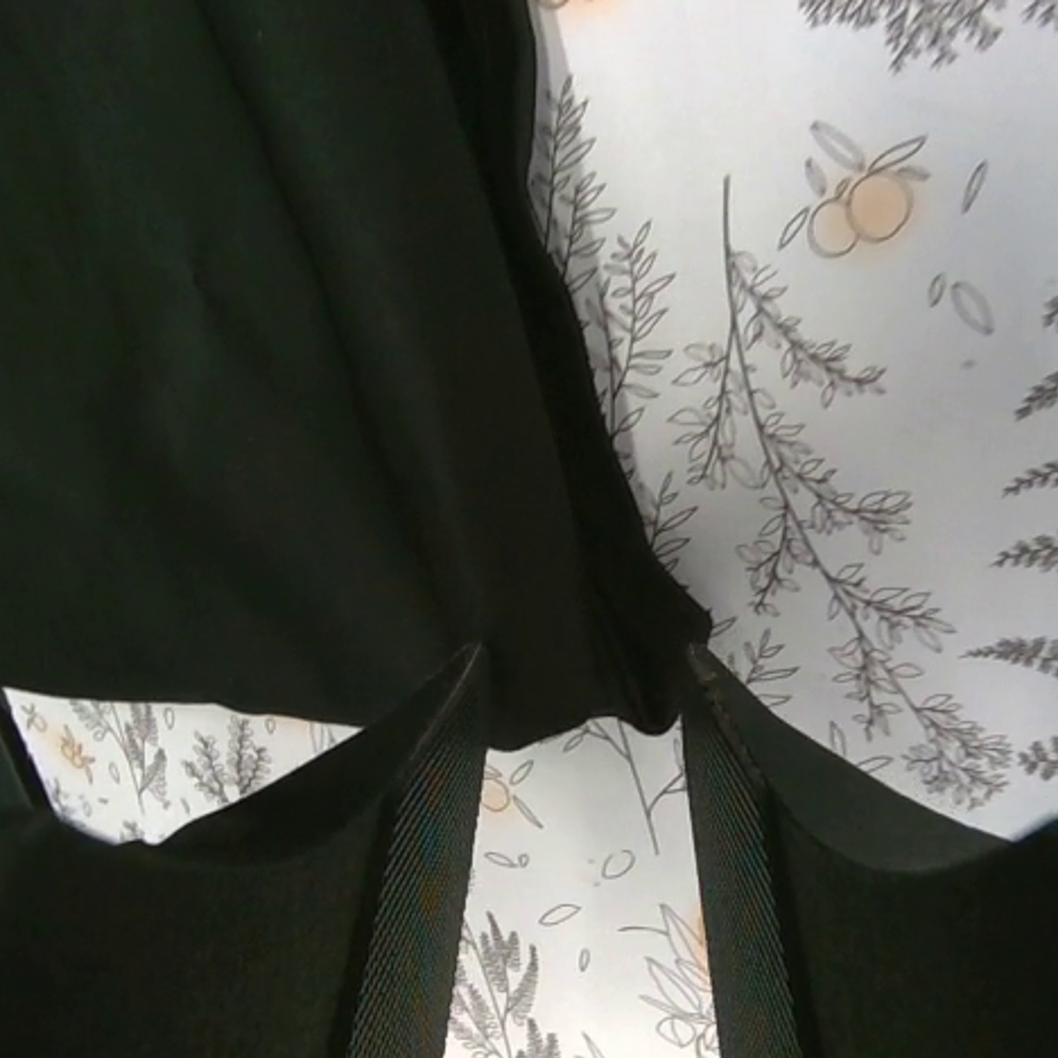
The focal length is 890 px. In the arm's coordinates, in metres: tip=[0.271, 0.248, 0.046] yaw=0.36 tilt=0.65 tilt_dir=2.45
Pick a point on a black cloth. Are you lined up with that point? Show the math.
Black cloth: pixel (236, 428)
Where the gripper would land if lowered vertically: (629, 615)
Error right in the image ~ -0.079 m
Error up in the image ~ 0.033 m
Image right, in the arm's axes = (cos(yaw), sin(yaw)) = (cos(0.36), sin(0.36)) = (0.936, 0.352)
Image up, in the arm's axes = (-sin(yaw), cos(yaw)) = (-0.352, 0.936)
Move = error right * image right + error up * image up = -0.079 * (0.936, 0.352) + 0.033 * (-0.352, 0.936) = (-0.086, 0.003) m
Target = tip + move = (0.271, 0.248) + (-0.086, 0.003) = (0.185, 0.251) m
Length of the move = sqrt((-0.086)**2 + 0.003**2) = 0.086 m
Lined up (within 0.02 m)? 0.086 >= 0.02, so no
